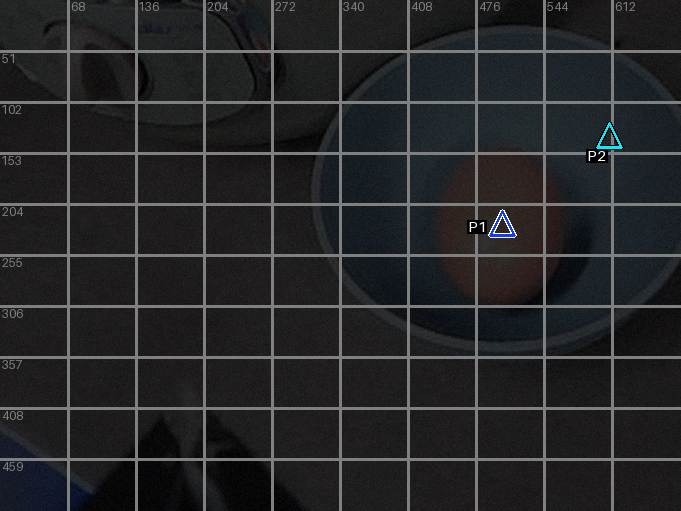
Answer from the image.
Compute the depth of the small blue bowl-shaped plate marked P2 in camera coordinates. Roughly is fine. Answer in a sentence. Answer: The distance between the lens and the small blue bowl-shaped plate marked P2 is 14 inches.
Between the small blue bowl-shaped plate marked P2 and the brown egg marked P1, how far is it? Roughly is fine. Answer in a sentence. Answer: The distance separating the brown egg marked P1 and the small blue bowl-shaped plate marked P2 is roughly 2 inches.
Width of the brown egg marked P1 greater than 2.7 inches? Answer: no
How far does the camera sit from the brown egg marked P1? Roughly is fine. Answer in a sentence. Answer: In camera coordinates, the brown egg marked P1 has a depth of 13 inches.
